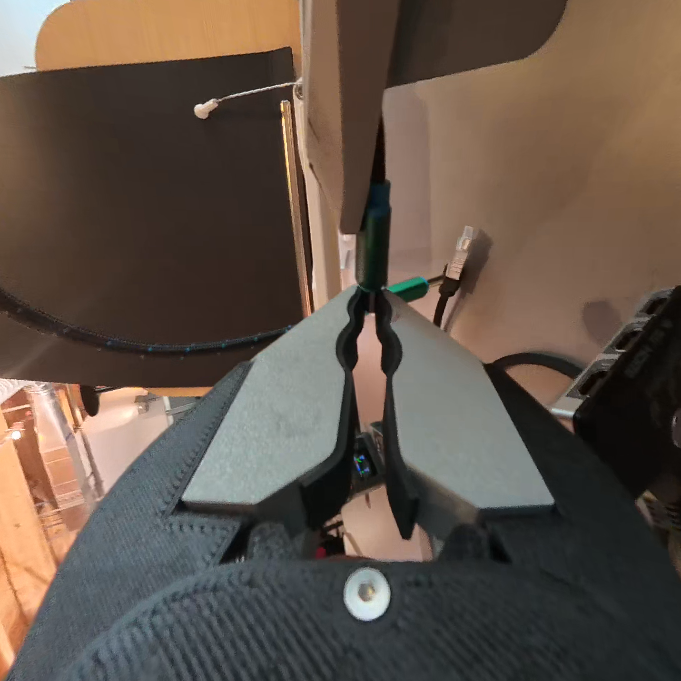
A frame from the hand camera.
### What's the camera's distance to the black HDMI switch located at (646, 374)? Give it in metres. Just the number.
0.119

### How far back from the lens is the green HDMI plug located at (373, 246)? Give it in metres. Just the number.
0.114

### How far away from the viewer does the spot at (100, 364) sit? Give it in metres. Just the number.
0.427

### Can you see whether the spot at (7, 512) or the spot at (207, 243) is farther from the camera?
spot at (7, 512)

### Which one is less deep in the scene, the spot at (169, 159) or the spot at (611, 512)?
spot at (611, 512)

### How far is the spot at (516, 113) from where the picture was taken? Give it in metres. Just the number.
0.216

